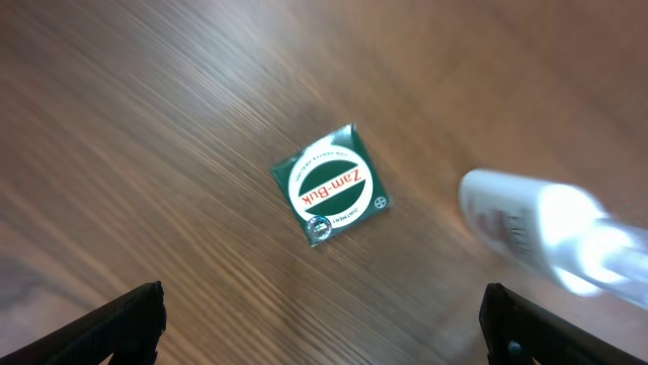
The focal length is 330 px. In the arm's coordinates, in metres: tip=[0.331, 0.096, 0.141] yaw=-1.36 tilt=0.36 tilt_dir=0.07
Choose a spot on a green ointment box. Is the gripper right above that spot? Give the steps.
Green ointment box: at (327, 178)
Spot straight below the gripper: (315, 213)
Gap right in the picture ≈ 0.008 m
Gap up in the picture ≈ 0.024 m
Picture right, in the arm's axes = (cos(yaw), sin(yaw)) = (cos(-1.36), sin(-1.36)) = (0.209, -0.978)
Picture up, in the arm's axes = (-sin(yaw), cos(yaw)) = (0.978, 0.209)
Move = gap right × picture right + gap up × picture up = 0.008 × (0.209, -0.978) + 0.024 × (0.978, 0.209) = (0.025, -0.003) m
Target = tip + move = (0.331, 0.096) + (0.025, -0.003) = (0.356, 0.093) m
Length of the move = √(0.025² + (-0.003)²) = 0.025 m
Lined up (within 0.02 m)? 0.025 ≥ 0.02, so no
